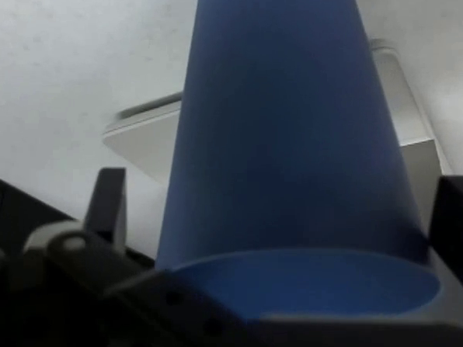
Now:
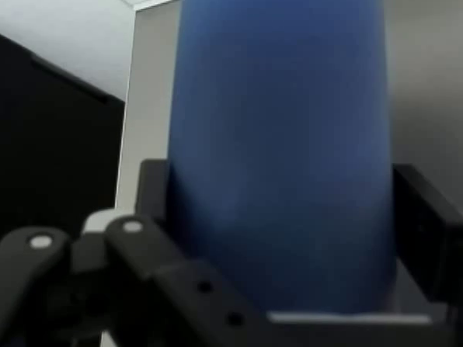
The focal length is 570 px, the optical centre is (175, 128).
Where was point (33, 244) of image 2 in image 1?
on the gripper
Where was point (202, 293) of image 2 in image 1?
on the gripper
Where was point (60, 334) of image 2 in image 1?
on the gripper
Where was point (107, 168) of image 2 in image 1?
hidden
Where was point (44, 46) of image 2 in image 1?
hidden
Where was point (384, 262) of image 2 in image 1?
moved
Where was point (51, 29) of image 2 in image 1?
hidden
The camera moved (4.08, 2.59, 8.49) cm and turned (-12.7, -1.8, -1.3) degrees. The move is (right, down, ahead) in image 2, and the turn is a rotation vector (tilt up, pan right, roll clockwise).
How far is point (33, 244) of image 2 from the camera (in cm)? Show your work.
Same point in image 1: it moves with the camera, so can't triangulate
Depth by eye ~ 11.3 cm
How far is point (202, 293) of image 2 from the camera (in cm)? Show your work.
Same point in image 1: it moves with the camera, so can't triangulate
Depth by eye ~ 9.3 cm
